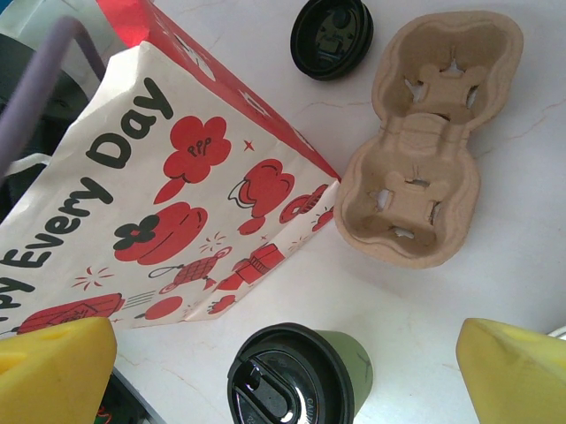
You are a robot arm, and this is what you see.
Operator: To push the brown cup carrier off the nearer of the photo's left and right edges, which side of it do I poke, right or left?
Robot: Left
Operator: If this photo were turned upside down, which would then appear lower in it: the black lid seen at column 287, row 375 or the brown cup carrier?
Robot: The brown cup carrier
Operator: If this image were shown on a transparent display and viewed from its back, is the black lid to the right or left of the brown cup carrier?
Robot: Right
Operator: If someone viewed this photo upside down, would the brown cup carrier look lower than the black lid to them?
Robot: Yes
Operator: If depth is the z coordinate along the optical axis, pointing away from the lens, is the depth of the brown cup carrier higher than that of the black lid?
Robot: Yes
